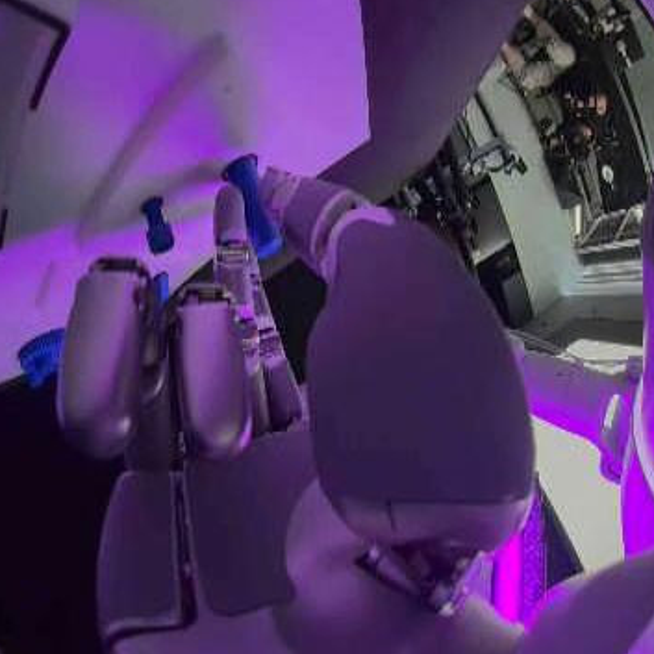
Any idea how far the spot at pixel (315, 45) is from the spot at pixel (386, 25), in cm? 4.2
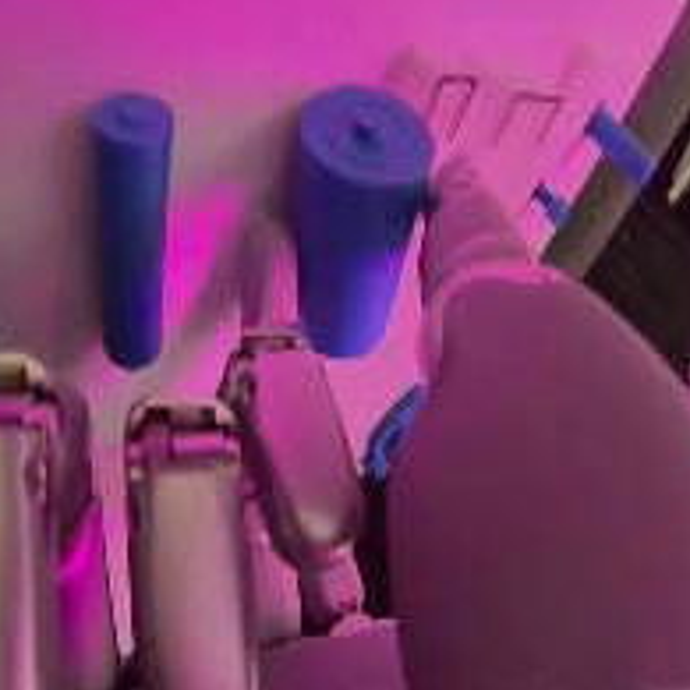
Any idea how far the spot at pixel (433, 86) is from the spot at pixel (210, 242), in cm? 7.0
